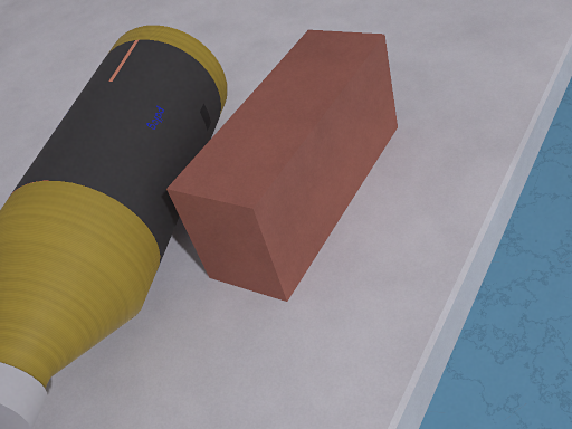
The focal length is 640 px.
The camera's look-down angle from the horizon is 42 degrees.
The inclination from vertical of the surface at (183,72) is 38 degrees.
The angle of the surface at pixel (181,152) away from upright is 10 degrees.
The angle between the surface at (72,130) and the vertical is 84 degrees.
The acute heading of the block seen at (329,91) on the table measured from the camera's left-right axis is 60 degrees.
